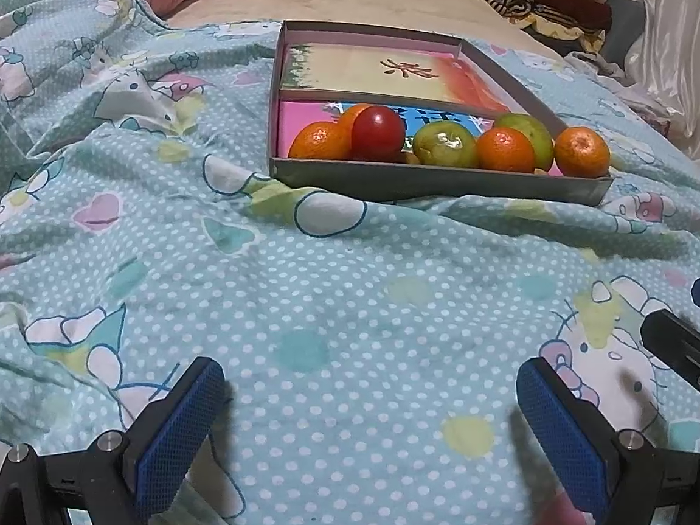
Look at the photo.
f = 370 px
Prompt: So which is further, the shallow grey tray or the light blue cartoon-print quilt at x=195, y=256? Answer in a sentence.
Response: The shallow grey tray, it's more distant.

Prompt: gripper aperture needed for the red fruit (cm)? Round it. Tell me briefly.
Response: Approximately 3 cm.

Prompt: Let me know the depth of the red fruit. [cm] Round it. Tell me briefly.
Response: About 18 cm from the camera.

